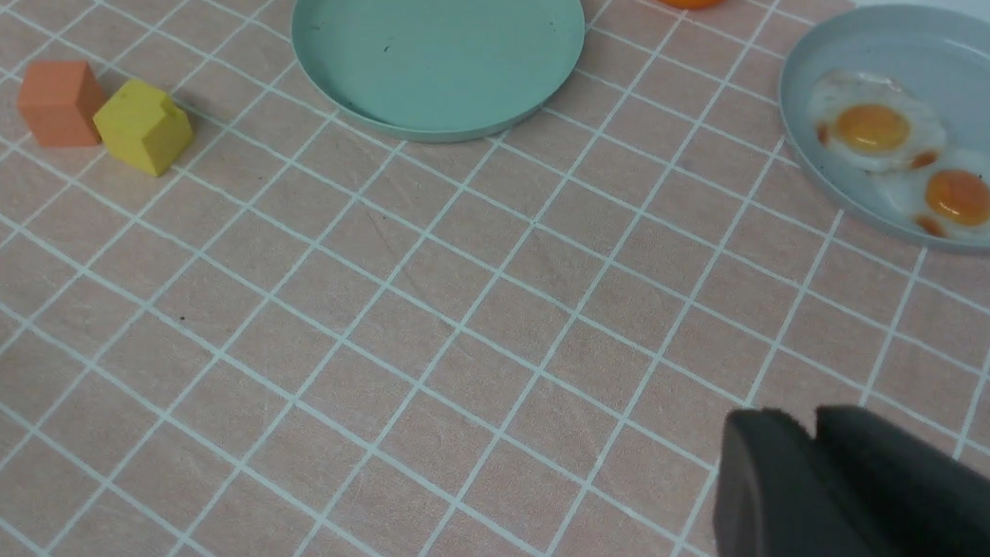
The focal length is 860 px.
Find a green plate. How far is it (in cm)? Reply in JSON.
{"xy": [439, 21], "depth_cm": 58.2}
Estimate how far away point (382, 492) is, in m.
0.412
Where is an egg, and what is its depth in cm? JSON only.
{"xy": [878, 125], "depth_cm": 51.7}
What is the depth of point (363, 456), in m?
0.421
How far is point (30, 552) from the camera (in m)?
0.397
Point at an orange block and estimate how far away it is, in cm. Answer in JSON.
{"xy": [60, 102], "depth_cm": 49.4}
